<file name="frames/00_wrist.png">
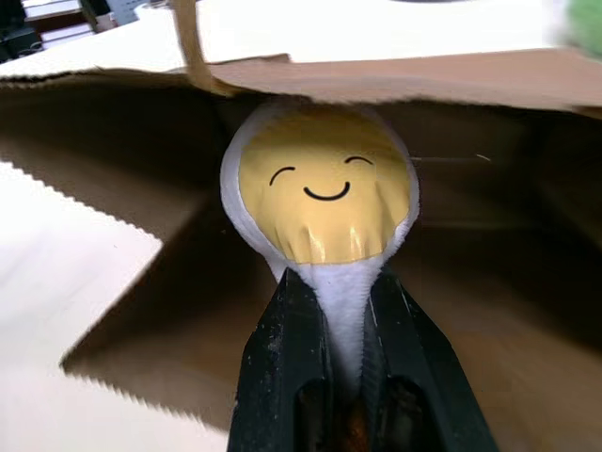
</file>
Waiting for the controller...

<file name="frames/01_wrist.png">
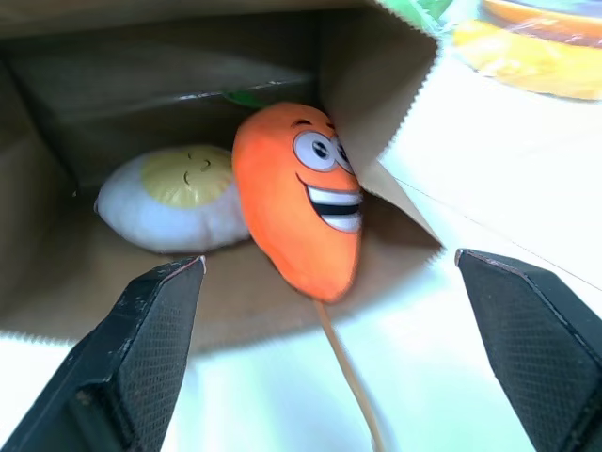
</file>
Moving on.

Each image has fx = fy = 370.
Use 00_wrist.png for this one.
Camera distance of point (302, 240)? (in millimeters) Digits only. 73
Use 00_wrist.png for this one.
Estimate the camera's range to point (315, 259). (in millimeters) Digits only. 72
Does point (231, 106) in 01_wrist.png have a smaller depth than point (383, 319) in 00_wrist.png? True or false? False.
